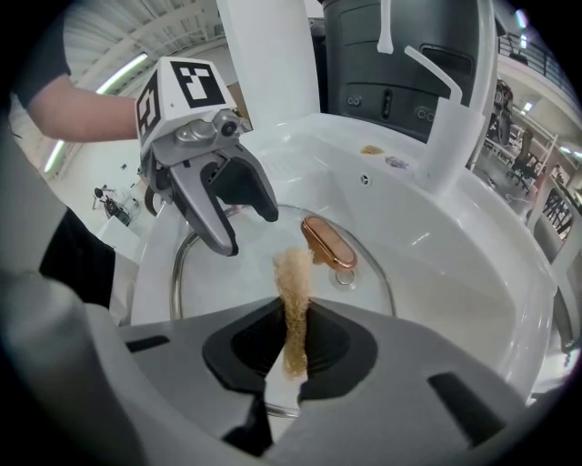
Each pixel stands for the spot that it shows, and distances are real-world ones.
### How far are the point at (342,154) and the point at (214,222) from each other? A rough figure will do. Say it as you would aloud.
Ten inches.

### Which of the point at (342,154) or the point at (300,287) is the shorter distance from the camera?
The point at (300,287).

### Based on this photo, what's the distance between the point at (218,226) and the point at (300,287)? A rough figure will do. Say it as you would aloud.
Three inches.

### Camera-to-point at (214,222) range? A rough figure will do. Say it as you would aloud.
Four inches.

### Estimate how far the point at (224,132) lies from the point at (272,152) in the physical scene. A rough figure will do. Say it as you would aloud.
Twelve inches.

### Need depth of the point at (382,207) from the camera. A rough figure will do. Say it as you would aloud.
Eight inches.

### Which one is deeper in the image, the point at (224,132) or the point at (272,152)?
The point at (272,152).

